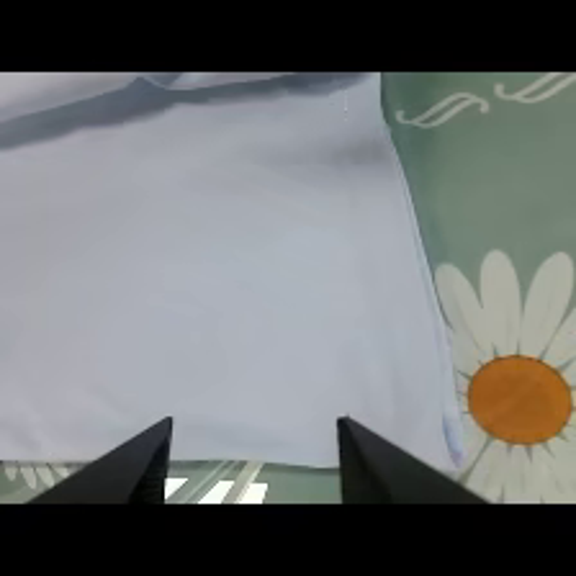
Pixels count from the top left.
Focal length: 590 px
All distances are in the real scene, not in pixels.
direct distance point (461, 479)–point (345, 150): 15.2 cm.
distant one of point (70, 263), point (461, 479): Point (70, 263).
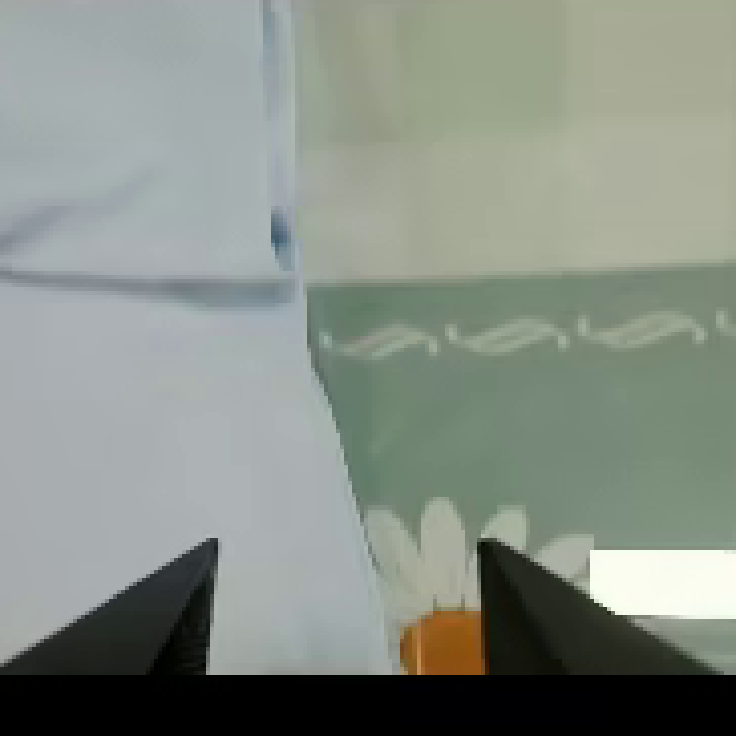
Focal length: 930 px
direct distance point (592, 285)–point (74, 628): 16.9 cm.
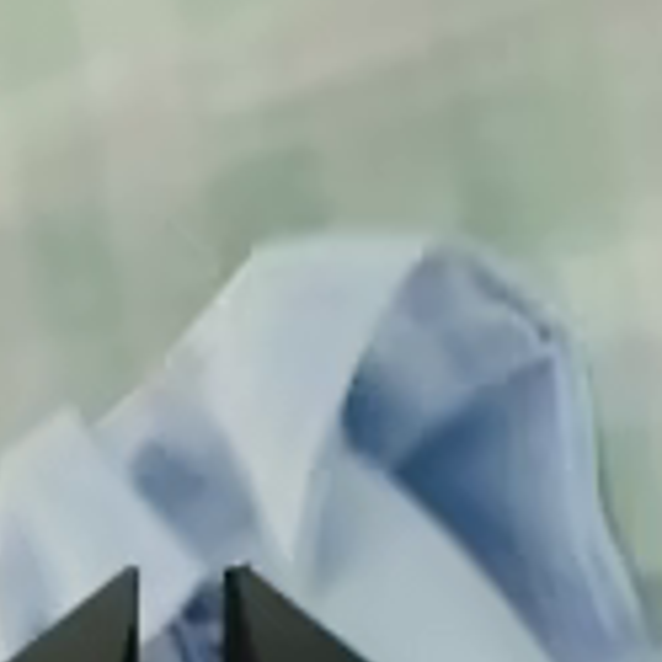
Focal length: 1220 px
direct distance point (210, 616)–point (56, 88): 19.8 cm.
